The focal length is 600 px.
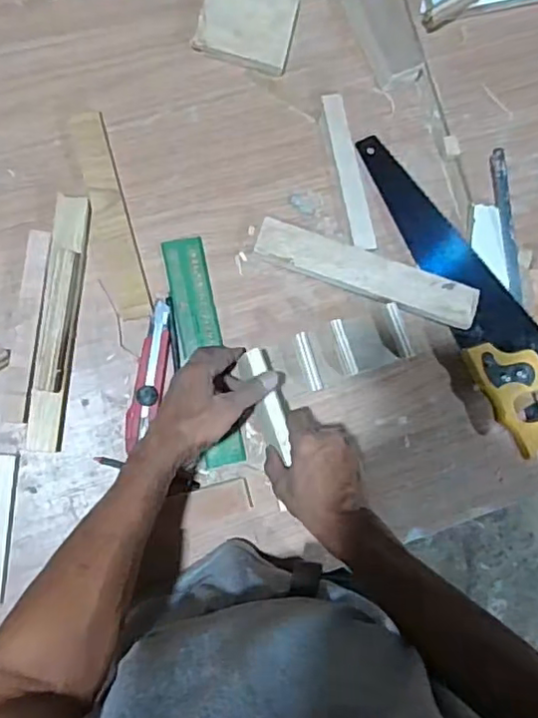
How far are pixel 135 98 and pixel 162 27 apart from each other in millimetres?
86

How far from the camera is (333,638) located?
0.40 m

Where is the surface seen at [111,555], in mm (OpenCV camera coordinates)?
(-113, 142, 419)

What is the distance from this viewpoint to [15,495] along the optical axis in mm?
611

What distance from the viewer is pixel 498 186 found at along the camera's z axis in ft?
2.36

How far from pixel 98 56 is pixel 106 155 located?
115 millimetres

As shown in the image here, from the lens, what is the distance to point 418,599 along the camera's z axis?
17.94 inches

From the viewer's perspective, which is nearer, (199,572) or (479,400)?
(199,572)

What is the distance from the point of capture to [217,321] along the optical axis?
672mm

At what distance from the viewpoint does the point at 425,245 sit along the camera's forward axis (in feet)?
2.34

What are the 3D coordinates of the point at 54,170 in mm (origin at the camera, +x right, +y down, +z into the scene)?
(-236, -206, 666)

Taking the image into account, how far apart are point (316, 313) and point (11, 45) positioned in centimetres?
44.5

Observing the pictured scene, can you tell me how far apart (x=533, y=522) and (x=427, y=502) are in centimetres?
94.4

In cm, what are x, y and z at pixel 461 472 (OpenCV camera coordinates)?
(22.3, 13.3, 69.7)

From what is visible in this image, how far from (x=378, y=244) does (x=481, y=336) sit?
6.22 inches

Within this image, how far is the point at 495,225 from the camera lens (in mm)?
717

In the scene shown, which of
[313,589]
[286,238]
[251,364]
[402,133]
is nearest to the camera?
[313,589]

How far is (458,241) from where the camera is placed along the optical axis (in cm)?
71.0

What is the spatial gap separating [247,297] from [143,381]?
15.0 centimetres

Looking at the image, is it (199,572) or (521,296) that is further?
(521,296)

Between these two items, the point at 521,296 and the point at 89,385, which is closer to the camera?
the point at 89,385

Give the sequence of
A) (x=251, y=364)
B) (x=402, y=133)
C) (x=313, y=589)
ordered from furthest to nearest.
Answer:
(x=402, y=133)
(x=251, y=364)
(x=313, y=589)

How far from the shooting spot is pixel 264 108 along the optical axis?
0.71m
